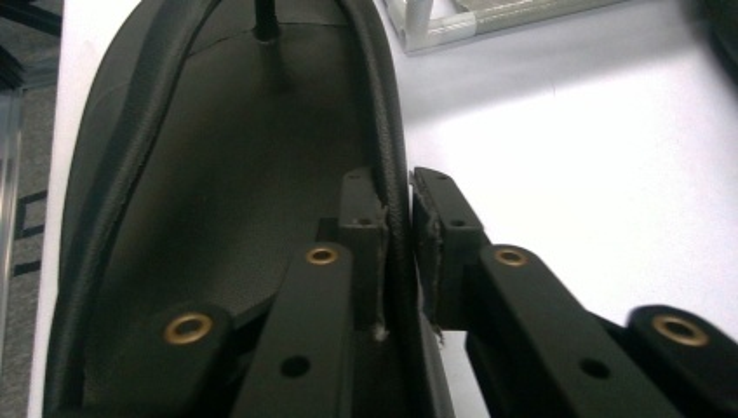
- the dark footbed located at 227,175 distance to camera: 146 millimeters
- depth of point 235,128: 156 millimeters
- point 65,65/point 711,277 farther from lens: point 65,65
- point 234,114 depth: 160 millimeters
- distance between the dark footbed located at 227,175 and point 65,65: 111 millimeters
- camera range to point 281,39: 173 millimeters
